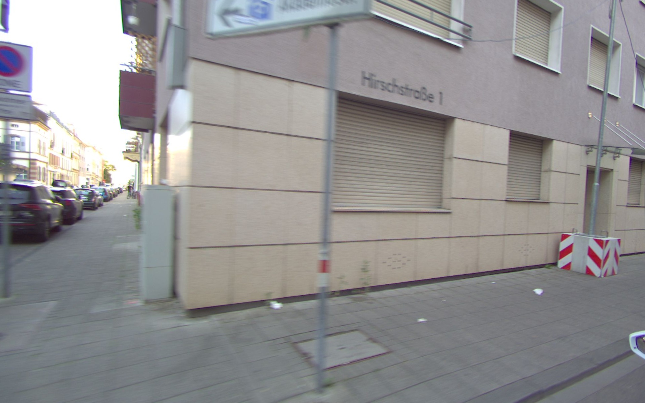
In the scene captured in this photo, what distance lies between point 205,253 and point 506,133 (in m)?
6.23

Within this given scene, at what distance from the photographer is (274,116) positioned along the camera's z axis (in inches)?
161

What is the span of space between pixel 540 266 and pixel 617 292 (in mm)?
1699

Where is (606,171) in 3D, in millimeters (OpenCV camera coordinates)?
(7640, -844, 8989)

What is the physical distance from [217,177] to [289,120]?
1.15m

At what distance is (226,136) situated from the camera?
3802mm

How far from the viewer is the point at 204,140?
3.70m

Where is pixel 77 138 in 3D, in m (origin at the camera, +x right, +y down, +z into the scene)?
(-57.71, -14.61, 76.97)

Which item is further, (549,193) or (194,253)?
(549,193)

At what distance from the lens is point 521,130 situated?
678 centimetres

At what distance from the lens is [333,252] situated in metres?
4.60

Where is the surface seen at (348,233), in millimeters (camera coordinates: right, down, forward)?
(340, 410, 4723)

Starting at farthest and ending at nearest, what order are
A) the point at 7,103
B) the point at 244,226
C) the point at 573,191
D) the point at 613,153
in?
1. the point at 613,153
2. the point at 573,191
3. the point at 7,103
4. the point at 244,226

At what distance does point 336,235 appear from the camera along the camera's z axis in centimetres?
462

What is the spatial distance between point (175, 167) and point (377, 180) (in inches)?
117

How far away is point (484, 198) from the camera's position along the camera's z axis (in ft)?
20.7

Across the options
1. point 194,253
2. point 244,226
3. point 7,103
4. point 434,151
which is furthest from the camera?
point 434,151

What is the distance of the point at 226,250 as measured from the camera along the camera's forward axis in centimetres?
388

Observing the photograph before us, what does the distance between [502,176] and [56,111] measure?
7.47 metres

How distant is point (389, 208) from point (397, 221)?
0.95 feet

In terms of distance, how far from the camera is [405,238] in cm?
532

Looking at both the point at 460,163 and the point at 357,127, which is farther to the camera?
the point at 460,163

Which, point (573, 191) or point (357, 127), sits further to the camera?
point (573, 191)
